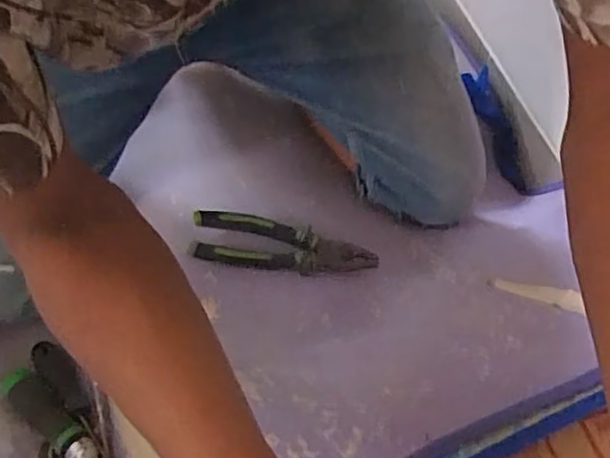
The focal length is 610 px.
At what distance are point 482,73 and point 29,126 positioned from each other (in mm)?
672

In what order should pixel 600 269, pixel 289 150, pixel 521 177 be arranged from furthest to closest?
pixel 521 177, pixel 289 150, pixel 600 269

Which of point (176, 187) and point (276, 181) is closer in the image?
point (176, 187)

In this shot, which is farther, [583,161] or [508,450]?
[508,450]

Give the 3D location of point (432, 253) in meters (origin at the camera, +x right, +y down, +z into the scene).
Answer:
(0.147, 0.029, 0.715)

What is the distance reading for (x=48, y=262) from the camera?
32.0cm

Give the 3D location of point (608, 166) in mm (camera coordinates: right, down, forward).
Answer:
(150, -31, 313)

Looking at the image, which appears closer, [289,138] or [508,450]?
[508,450]

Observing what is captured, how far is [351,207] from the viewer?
726 millimetres

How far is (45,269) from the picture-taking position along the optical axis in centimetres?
32.1

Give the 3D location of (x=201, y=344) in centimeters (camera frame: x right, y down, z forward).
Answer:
(-5.9, 6.5, 34.2)

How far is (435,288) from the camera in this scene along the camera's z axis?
0.661m

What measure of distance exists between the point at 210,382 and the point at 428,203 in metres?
0.442

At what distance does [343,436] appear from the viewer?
43.1 cm

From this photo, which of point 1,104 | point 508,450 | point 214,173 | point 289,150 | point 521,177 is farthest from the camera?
point 521,177

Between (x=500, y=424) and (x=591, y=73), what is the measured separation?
0.240 meters

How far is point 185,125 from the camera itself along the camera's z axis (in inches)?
26.28

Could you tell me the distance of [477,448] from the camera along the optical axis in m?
0.416

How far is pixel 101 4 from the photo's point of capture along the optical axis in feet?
1.093

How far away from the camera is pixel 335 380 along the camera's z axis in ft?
1.680

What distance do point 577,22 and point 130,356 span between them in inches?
10.97

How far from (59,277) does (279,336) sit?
0.280m

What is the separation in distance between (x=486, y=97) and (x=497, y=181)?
0.115 m
